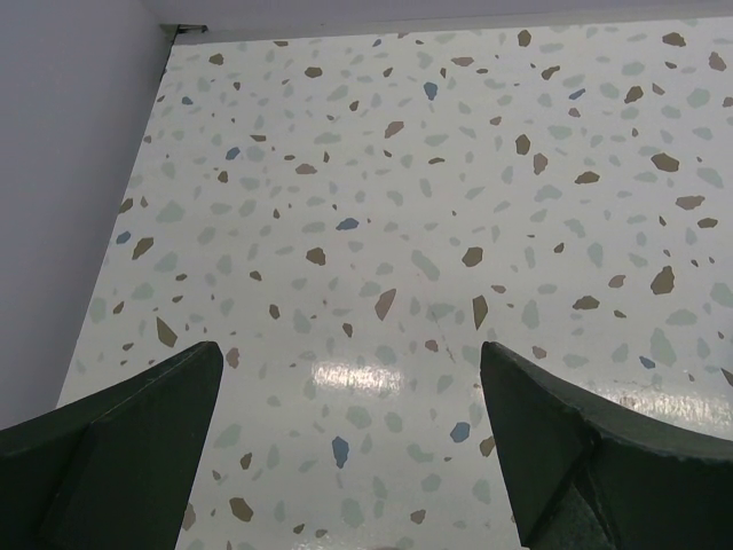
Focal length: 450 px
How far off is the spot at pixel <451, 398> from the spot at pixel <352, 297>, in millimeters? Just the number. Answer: 111
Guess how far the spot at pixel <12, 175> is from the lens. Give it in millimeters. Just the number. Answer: 364
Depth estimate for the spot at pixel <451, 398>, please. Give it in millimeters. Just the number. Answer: 328
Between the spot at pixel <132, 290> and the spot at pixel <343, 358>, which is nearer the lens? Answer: spot at pixel <343, 358>
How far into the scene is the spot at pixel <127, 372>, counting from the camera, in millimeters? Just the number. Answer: 379
